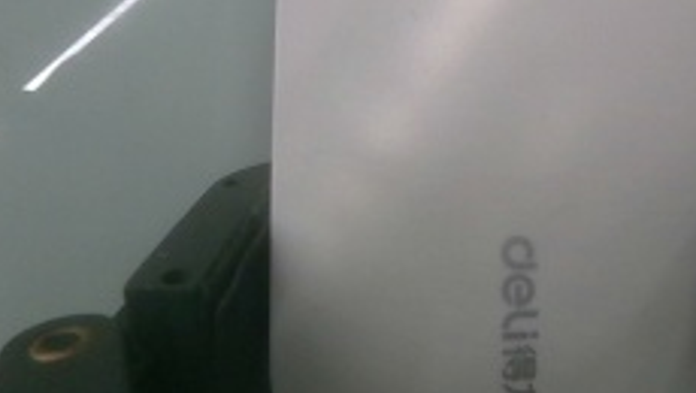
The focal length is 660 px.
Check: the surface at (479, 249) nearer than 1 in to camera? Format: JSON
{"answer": false}
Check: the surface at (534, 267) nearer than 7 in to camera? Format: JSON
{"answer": true}
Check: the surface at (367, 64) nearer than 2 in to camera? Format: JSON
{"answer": false}
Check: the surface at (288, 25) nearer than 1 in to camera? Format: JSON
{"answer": false}
